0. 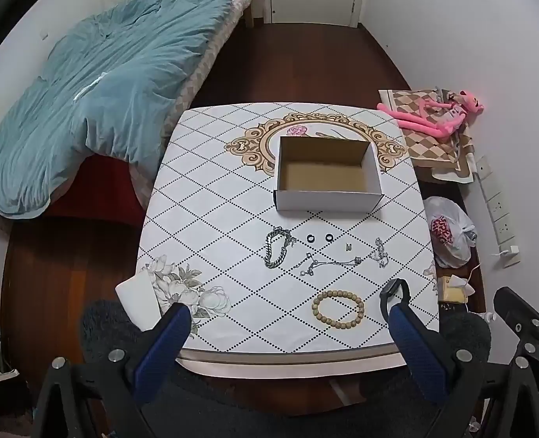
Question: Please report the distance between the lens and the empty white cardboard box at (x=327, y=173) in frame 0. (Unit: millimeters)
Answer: The empty white cardboard box at (x=327, y=173) in frame 0 sits about 463 millimetres away.

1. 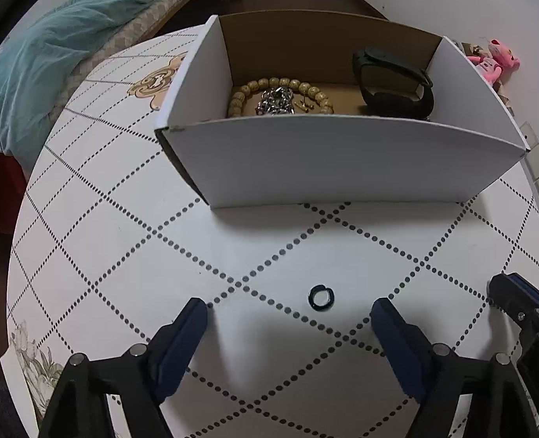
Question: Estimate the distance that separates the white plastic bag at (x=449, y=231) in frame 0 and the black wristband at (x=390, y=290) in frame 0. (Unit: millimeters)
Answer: 536 millimetres

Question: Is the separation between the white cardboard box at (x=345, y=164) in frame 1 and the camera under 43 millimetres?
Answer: no

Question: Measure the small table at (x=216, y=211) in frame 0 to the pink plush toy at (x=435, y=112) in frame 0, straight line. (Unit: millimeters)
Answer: Looks like 1058 millimetres.

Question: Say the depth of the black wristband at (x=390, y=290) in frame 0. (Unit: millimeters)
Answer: The depth is 341 millimetres.

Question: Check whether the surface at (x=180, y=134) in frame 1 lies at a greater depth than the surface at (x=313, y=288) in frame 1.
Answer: no

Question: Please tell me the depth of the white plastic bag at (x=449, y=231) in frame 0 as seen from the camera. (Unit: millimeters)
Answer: It's 662 millimetres away.

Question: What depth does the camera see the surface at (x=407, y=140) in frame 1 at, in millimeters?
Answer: Close to 80 millimetres.

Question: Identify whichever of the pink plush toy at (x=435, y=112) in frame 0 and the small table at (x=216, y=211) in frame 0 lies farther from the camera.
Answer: The pink plush toy lies farther out.

